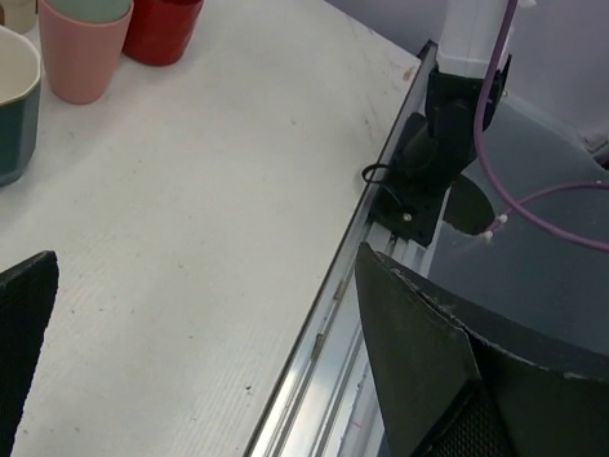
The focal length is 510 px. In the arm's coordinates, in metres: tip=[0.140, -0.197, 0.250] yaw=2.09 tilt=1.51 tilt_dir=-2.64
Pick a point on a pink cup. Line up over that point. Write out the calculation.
Pink cup: pixel (79, 50)
Where the gripper would land: (106, 448)
Gap right in the picture ≈ -0.075 m
Gap up in the picture ≈ 0.286 m
Picture right, in the arm's axes = (cos(yaw), sin(yaw)) = (cos(2.09), sin(2.09)) = (-0.496, 0.868)
Picture up, in the arm's axes = (-sin(yaw), cos(yaw)) = (-0.868, -0.496)
Move = gap right × picture right + gap up × picture up = -0.075 × (-0.496, 0.868) + 0.286 × (-0.868, -0.496) = (-0.211, -0.207) m
Target = tip + move = (0.140, -0.197) + (-0.211, -0.207) = (-0.071, -0.404) m
Length of the move = √((-0.211)² + (-0.207)²) = 0.296 m
Lined up already (within 0.02 m)? 0.296 ≥ 0.02, so no
